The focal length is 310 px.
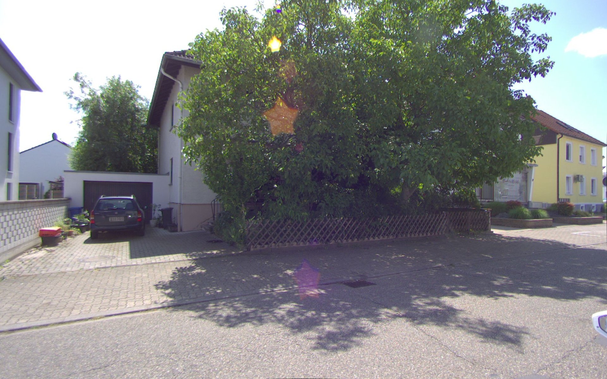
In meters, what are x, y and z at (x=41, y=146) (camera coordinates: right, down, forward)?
(-30.06, -5.02, 35.42)

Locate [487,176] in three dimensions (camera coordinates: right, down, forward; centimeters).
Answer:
(603, -50, 1031)

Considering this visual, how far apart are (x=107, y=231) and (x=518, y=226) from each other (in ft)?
58.9

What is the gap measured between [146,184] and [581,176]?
131ft

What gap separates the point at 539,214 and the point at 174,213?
19112 millimetres

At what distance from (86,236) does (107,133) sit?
1028 centimetres

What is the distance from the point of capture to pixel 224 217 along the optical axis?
1007 centimetres

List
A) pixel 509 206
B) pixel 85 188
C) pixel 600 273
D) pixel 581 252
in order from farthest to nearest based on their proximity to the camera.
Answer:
1. pixel 509 206
2. pixel 85 188
3. pixel 581 252
4. pixel 600 273

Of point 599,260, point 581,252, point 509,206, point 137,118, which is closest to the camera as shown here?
point 599,260

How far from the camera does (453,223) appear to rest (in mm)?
12781

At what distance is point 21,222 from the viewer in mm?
8211

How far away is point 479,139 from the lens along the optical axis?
11855 millimetres

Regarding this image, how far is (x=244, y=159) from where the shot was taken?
793 centimetres

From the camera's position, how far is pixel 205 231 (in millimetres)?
10635

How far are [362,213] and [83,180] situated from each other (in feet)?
43.9

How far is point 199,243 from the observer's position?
8.57 metres

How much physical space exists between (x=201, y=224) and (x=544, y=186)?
3112cm

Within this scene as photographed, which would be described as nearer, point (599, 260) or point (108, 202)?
point (599, 260)

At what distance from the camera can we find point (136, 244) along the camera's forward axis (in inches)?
331

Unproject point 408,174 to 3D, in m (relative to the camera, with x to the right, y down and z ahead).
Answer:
(2.86, -0.46, 8.68)

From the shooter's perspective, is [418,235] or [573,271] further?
[418,235]

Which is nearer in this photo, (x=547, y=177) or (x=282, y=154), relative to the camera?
(x=282, y=154)

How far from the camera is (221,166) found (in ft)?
27.6
